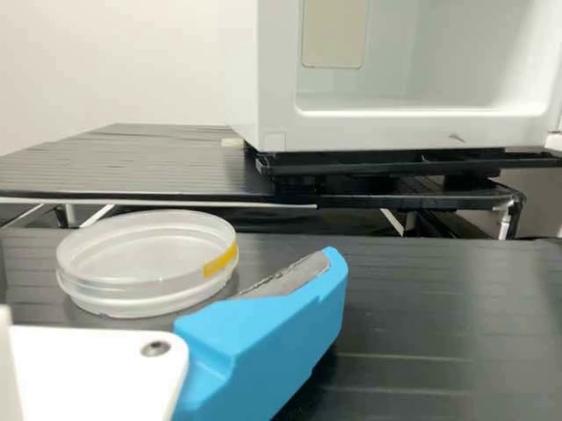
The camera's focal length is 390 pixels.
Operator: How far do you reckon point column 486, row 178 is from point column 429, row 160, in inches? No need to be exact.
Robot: Straight line: 3 inches.
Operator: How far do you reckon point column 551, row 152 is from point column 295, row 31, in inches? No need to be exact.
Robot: Straight line: 12 inches.
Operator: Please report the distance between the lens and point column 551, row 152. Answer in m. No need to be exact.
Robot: It's about 0.41 metres away.
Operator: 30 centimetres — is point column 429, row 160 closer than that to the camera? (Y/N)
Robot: N
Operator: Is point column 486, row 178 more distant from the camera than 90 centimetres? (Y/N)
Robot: N
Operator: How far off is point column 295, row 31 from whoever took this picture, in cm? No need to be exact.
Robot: Approximately 31 centimetres.
